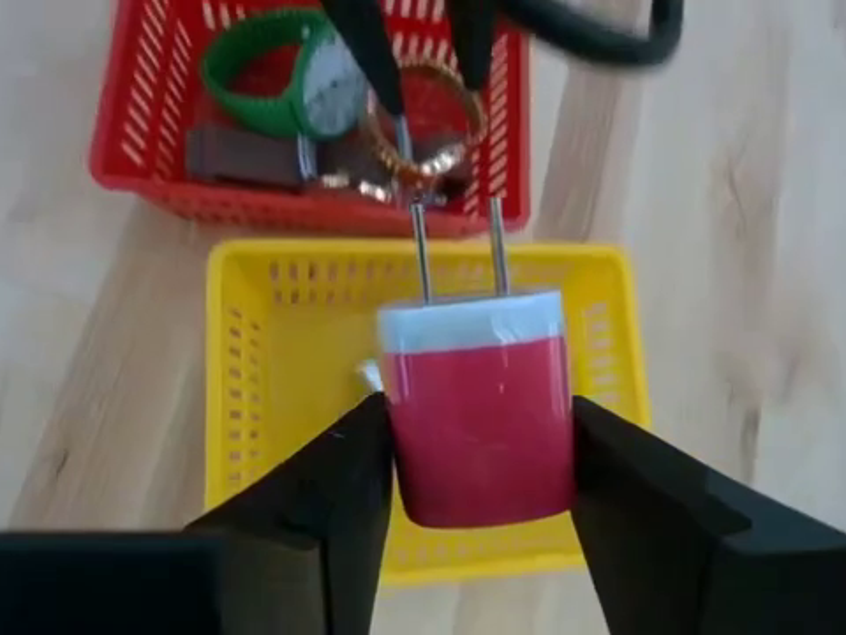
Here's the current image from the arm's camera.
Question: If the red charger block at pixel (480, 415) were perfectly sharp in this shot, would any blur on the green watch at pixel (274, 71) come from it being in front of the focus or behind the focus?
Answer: behind the focus

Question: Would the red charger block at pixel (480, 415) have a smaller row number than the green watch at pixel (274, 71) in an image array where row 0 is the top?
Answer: no

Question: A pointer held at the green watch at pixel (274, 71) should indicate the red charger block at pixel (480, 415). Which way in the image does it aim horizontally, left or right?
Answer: right

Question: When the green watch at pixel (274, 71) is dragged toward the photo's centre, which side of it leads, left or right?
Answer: right

